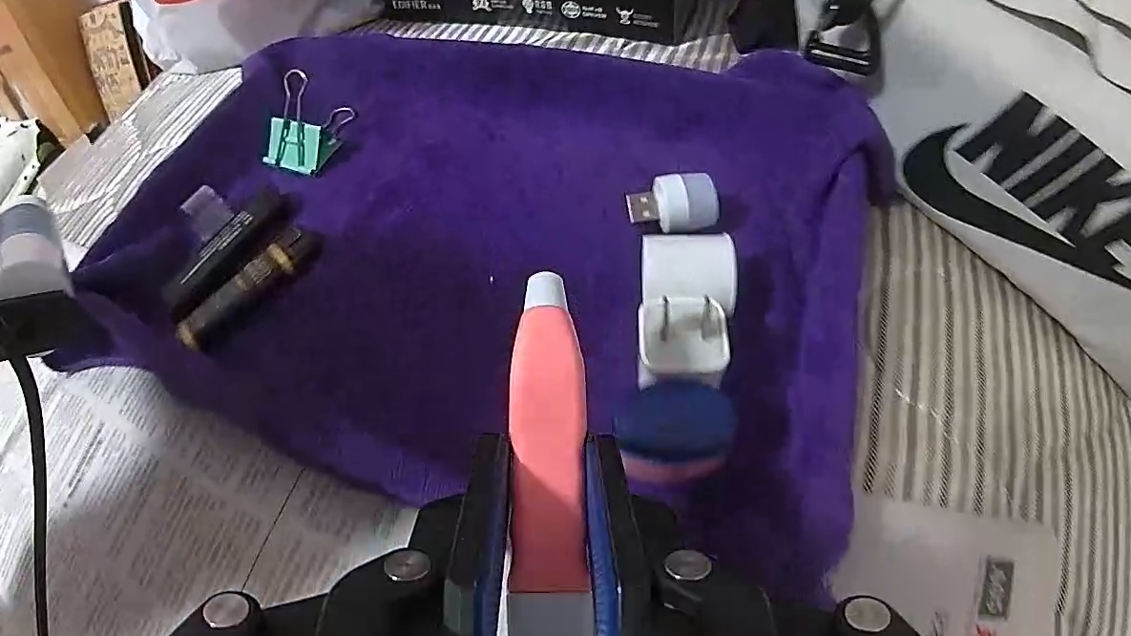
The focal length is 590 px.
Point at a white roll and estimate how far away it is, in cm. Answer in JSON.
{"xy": [680, 267], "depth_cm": 19.6}
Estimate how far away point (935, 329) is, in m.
0.202
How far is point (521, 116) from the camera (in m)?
0.284
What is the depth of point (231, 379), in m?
0.181
